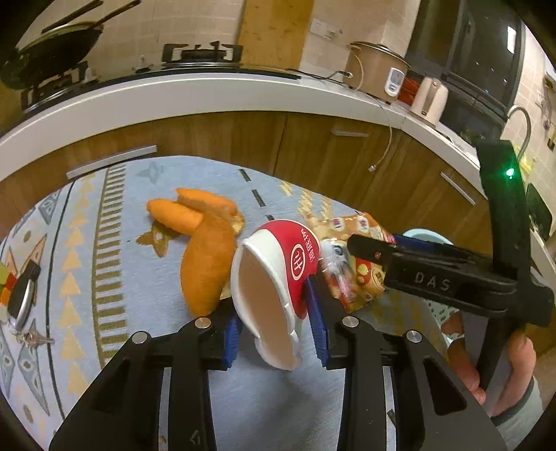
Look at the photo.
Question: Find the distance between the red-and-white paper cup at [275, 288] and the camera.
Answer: 8.3 centimetres

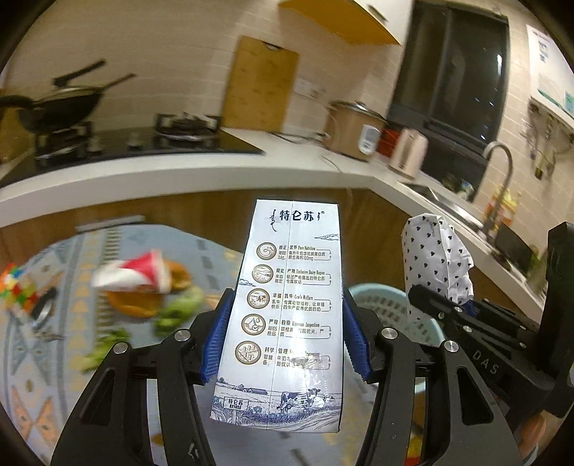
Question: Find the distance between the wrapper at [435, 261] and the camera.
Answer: 14.7 centimetres

